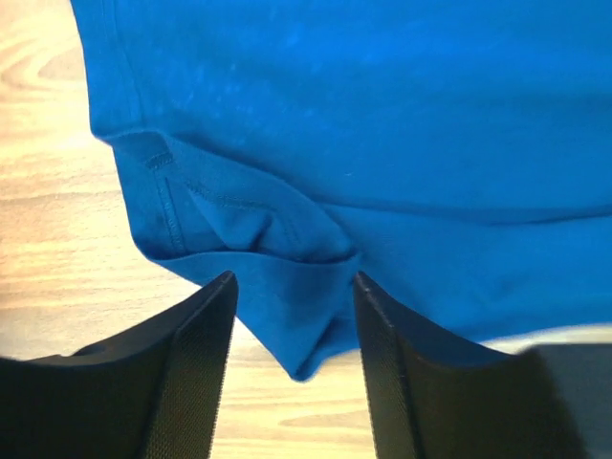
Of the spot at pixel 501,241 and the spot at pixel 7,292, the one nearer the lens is the spot at pixel 501,241.
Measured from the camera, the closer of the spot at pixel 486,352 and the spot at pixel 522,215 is the spot at pixel 486,352.
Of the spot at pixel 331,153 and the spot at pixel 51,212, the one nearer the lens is the spot at pixel 331,153.
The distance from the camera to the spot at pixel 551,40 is 6.2 inches.
